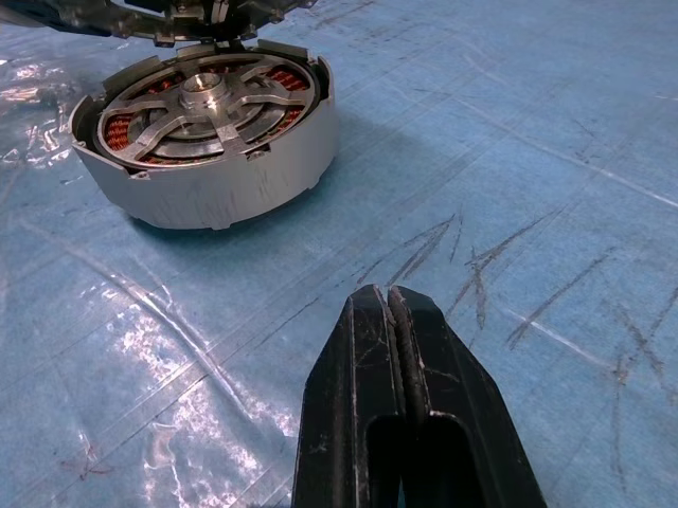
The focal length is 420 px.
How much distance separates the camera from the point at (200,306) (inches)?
5.2 in.
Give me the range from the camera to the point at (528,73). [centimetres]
20.7 cm.
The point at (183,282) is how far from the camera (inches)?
5.5 in.
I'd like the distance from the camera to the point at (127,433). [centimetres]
10.8 cm.
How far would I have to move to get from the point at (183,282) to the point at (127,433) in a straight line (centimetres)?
5.0 cm.
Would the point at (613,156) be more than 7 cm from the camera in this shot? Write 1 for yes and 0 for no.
1
